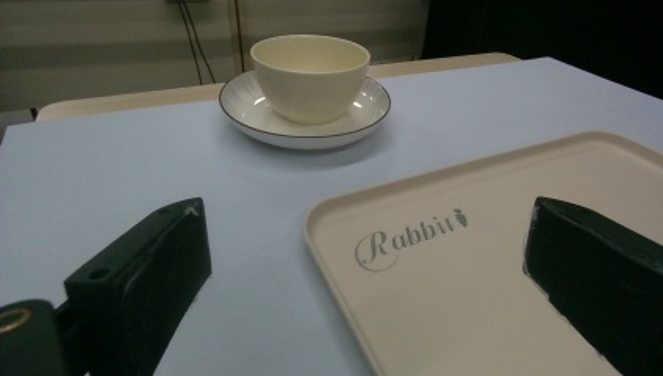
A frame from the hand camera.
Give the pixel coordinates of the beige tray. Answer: (471, 300)
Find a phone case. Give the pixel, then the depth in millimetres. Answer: Not in this picture.
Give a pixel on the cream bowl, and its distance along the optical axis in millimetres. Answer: (310, 74), 297 mm
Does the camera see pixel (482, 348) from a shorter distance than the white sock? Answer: White sock not found.
